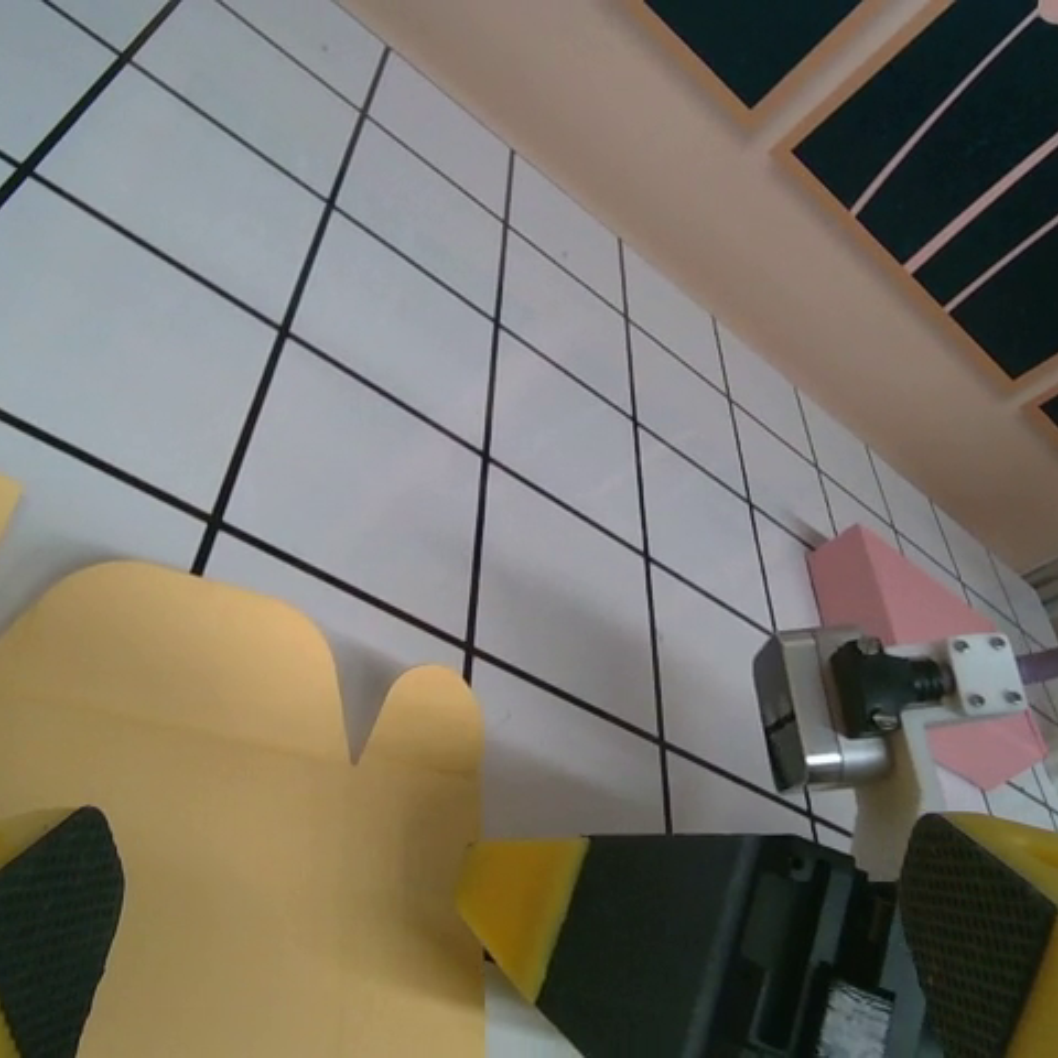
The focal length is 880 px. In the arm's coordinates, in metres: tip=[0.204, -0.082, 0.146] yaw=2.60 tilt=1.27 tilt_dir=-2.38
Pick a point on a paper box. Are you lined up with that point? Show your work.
Paper box: pixel (195, 750)
Spot straight below the gripper: (59, 1049)
Gap right in the picture ~ 0.010 m
Gap up in the picture ~ 0.068 m
Picture right, in the arm's axes = (cos(yaw), sin(yaw)) = (cos(2.60), sin(2.60)) = (-0.857, 0.516)
Picture up, in the arm's axes = (-sin(yaw), cos(yaw)) = (-0.516, -0.857)
Move = gap right * picture right + gap up * picture up = 0.010 * (-0.857, 0.516) + 0.068 * (-0.516, -0.857) = (-0.044, -0.053) m
Target = tip + move = (0.204, -0.082) + (-0.044, -0.053) = (0.160, -0.135) m
Length of the move = sqrt((-0.044)**2 + (-0.053)**2) = 0.069 m
Lined up (within 0.02 m)? 0.069 >= 0.02, so no
